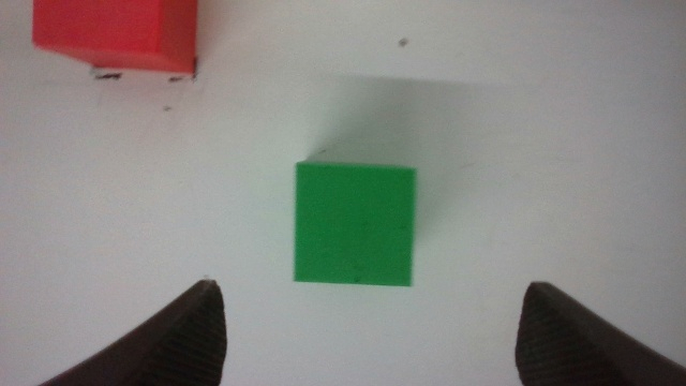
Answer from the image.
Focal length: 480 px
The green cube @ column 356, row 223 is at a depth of 191 millimeters.
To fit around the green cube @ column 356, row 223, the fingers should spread 47 millimeters.
